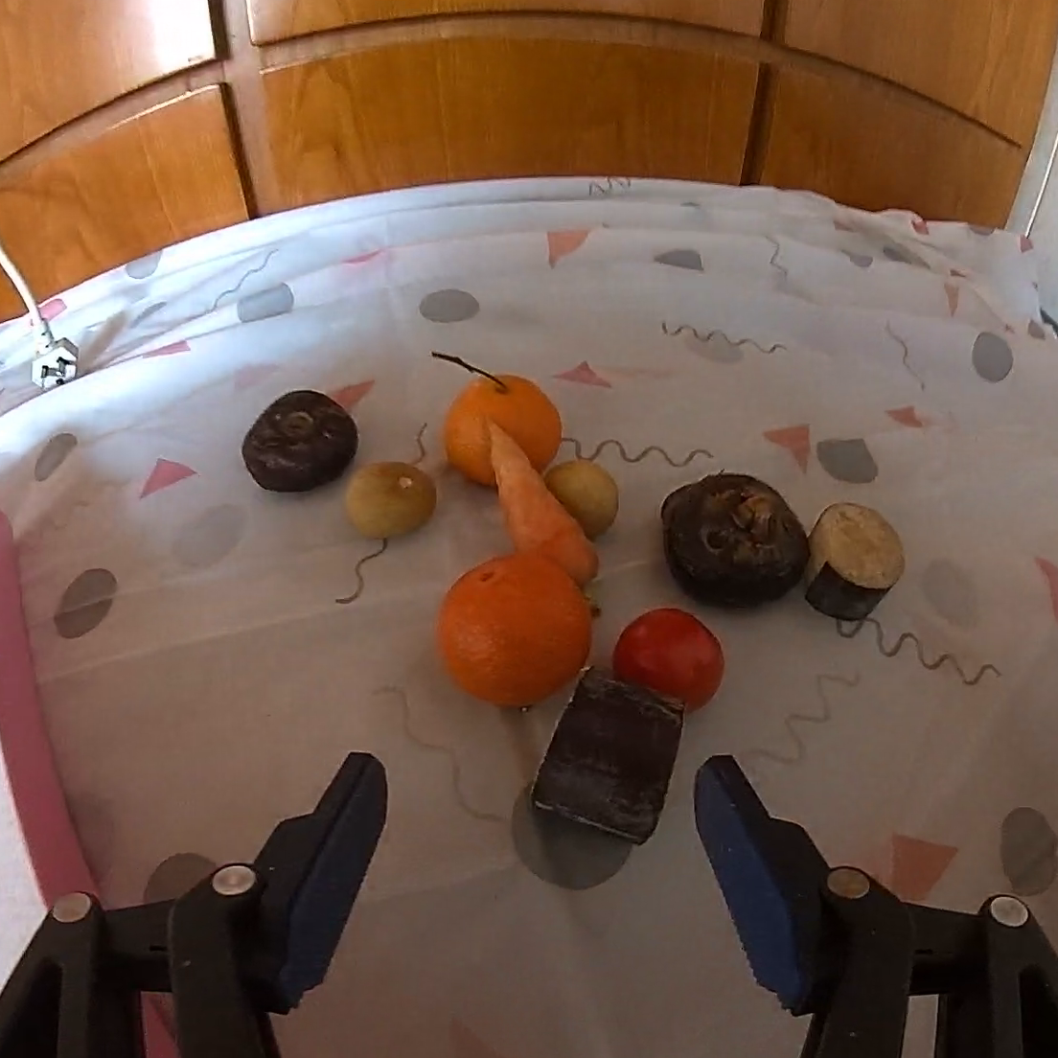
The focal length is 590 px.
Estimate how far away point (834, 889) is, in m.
0.067
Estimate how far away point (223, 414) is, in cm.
22.2
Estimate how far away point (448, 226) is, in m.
0.310
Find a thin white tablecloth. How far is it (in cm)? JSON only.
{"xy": [878, 418], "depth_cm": 23.6}
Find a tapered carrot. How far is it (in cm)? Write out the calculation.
Location: (538, 514)
Edges: (505, 528), (551, 493)
Apparent size = √((551 − 505)² + (528 − 493)²) = 58 px
Real size ≈ 1.7 cm
Distance = focal length × real size / apparent size = 590 × 1.7 / 58 = 17.3 cm
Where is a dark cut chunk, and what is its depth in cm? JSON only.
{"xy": [608, 766], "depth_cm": 11.6}
